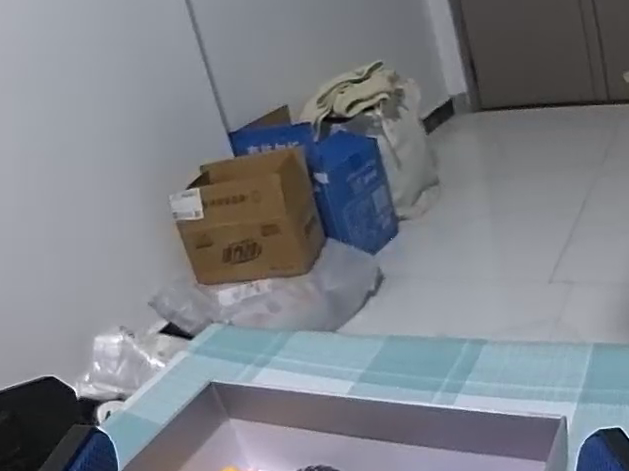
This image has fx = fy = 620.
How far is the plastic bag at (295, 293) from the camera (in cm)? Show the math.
True size ≈ 45.7 cm
Endpoints: (173, 323), (380, 273)
Apparent size = √((380 - 173)² + (323 - 273)²) = 213 px
Distance = focal length · true size / apparent size = 620 · 45.7 / 213 = 133.0 cm
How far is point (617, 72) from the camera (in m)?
2.225
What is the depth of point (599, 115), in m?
2.193
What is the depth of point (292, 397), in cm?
28.3
